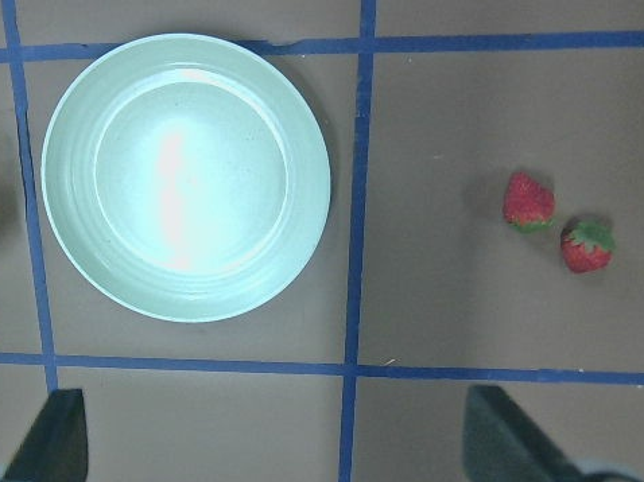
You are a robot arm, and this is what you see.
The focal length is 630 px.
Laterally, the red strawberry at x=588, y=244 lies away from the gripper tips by 21.4 centimeters right.
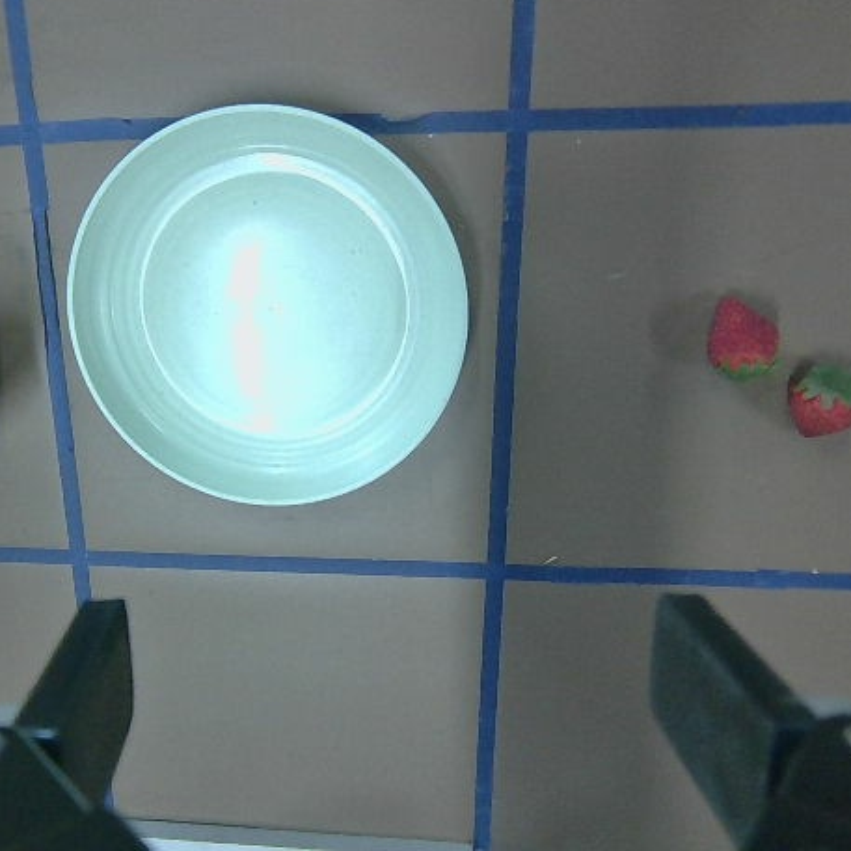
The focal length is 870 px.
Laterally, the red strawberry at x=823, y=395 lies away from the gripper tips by 21.3 centimeters right.
